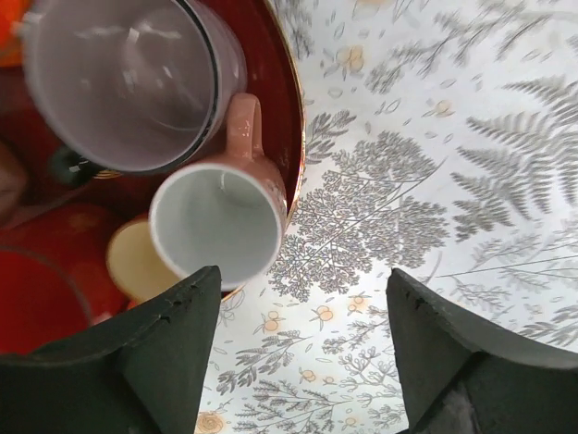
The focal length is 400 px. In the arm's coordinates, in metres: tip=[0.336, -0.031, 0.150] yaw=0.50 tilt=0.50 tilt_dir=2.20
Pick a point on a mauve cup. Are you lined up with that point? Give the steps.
Mauve cup: at (121, 85)
Where the gripper would land: (317, 177)
Offset right in the image ~ -0.103 m
Offset up in the image ~ 0.064 m
Image right, in the arm's axes = (cos(yaw), sin(yaw)) = (cos(0.50), sin(0.50)) = (0.878, 0.479)
Image up, in the arm's axes = (-sin(yaw), cos(yaw)) = (-0.479, 0.878)
Move = offset right * image right + offset up * image up = -0.103 * (0.878, 0.479) + 0.064 * (-0.479, 0.878) = (-0.121, 0.007) m
New position = tip + move = (0.336, -0.031) + (-0.121, 0.007) = (0.215, -0.024) m
Distance to move = sqrt((-0.121)**2 + 0.007**2) = 0.121 m
Lined up (within 0.02 m)? 0.121 >= 0.02, so no
